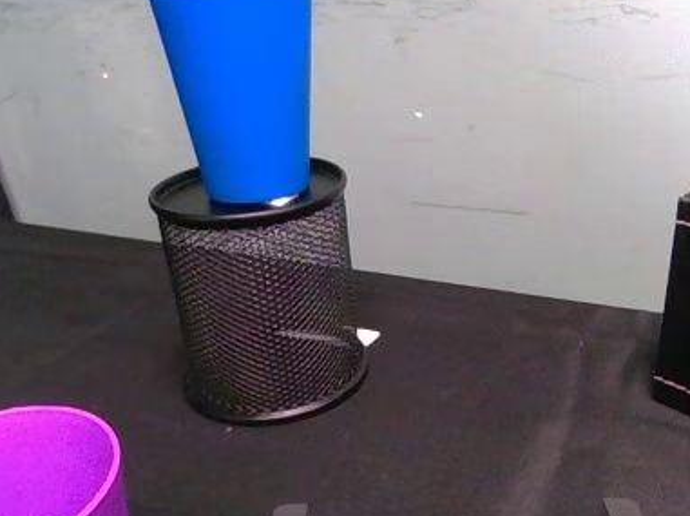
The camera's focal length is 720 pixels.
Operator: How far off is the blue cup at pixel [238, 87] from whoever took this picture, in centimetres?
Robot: 27.5
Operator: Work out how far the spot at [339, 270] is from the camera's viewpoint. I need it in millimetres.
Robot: 314
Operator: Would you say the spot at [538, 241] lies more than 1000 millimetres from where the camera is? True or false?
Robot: false
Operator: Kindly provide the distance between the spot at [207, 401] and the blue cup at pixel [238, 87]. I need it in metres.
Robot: 0.141
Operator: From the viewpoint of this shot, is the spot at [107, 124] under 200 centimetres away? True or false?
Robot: true
